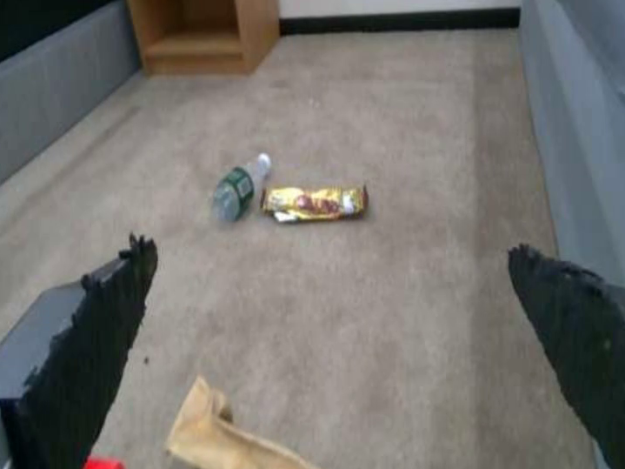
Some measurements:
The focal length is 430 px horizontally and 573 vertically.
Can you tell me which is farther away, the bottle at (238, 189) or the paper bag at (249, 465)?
the bottle

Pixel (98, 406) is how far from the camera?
I'd estimate 90 millimeters.

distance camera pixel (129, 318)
Somewhere near 105 millimeters.

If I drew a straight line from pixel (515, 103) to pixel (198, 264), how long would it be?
Straight line: 816 millimeters.

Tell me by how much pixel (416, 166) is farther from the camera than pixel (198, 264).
Pixel (416, 166) sits 153 millimeters further back.

